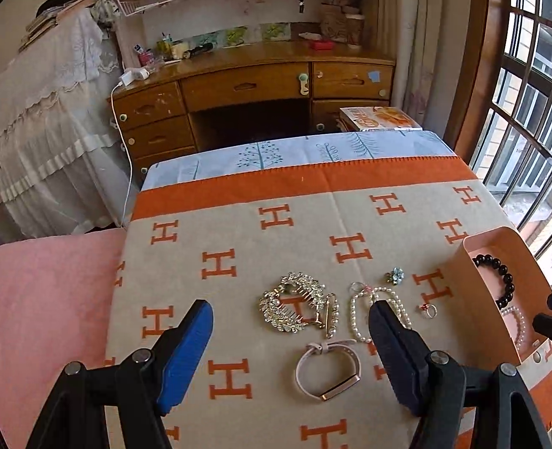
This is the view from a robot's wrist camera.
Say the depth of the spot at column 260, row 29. 43.7in
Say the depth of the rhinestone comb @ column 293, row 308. 11.1in
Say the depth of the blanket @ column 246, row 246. 13.5in
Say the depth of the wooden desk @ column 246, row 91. 35.3in
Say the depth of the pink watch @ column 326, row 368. 9.1in
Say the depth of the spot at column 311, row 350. 9.2in
